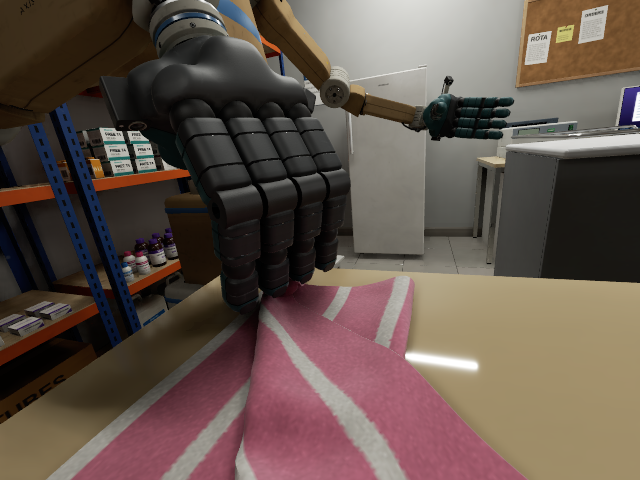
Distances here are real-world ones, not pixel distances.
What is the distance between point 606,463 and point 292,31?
38.16 inches

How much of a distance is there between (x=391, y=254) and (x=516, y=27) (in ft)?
6.727

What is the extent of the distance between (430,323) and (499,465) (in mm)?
96

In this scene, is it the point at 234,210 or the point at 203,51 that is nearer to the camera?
the point at 234,210

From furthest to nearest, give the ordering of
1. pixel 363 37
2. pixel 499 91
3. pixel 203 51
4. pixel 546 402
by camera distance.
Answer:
pixel 363 37
pixel 499 91
pixel 203 51
pixel 546 402

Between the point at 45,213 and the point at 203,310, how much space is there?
1510 millimetres

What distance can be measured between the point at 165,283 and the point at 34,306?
2.027 feet

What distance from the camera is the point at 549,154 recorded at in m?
0.805

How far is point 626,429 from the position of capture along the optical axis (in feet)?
0.394

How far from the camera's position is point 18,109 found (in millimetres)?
305

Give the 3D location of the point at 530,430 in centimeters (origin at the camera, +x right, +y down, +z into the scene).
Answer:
(9.2, 8.3, 12.4)

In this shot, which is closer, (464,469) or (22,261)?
(464,469)

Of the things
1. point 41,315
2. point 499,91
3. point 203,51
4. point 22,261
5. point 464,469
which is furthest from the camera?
point 499,91

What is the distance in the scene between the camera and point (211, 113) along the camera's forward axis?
0.583 feet

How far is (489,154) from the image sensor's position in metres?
2.561

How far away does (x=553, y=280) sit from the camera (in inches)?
9.50

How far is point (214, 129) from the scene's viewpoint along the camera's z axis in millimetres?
170

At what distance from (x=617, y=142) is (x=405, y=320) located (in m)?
1.000

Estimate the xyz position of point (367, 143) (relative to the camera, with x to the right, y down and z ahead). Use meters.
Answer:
(0.378, -0.767, 2.248)

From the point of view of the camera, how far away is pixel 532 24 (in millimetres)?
2187

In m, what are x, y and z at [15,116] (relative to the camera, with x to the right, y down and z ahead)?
(-0.331, -0.134, 0.307)

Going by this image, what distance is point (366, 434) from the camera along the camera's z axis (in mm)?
118

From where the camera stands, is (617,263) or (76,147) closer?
(617,263)
